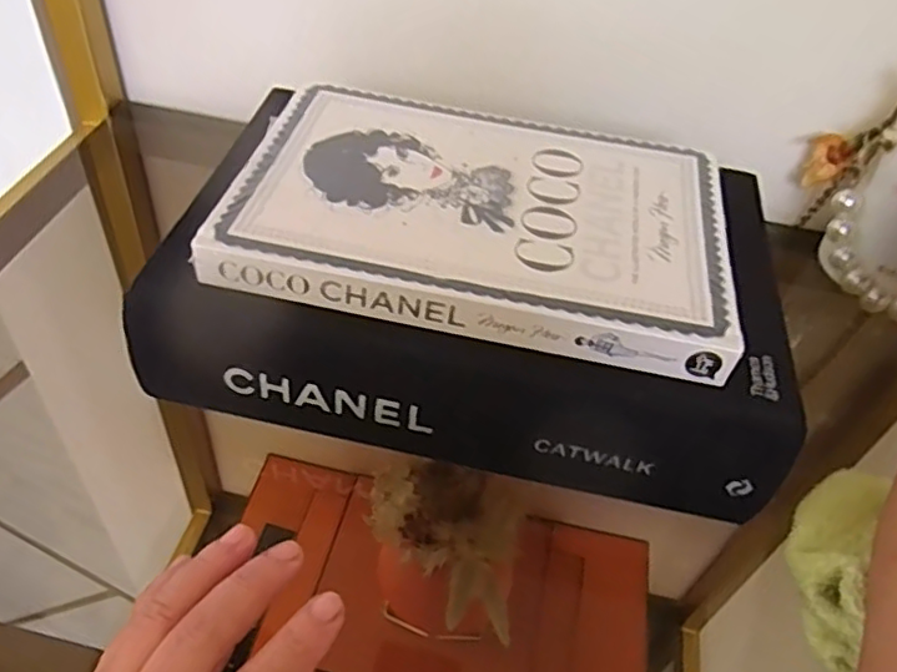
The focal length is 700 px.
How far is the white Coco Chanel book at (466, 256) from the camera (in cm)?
32.8
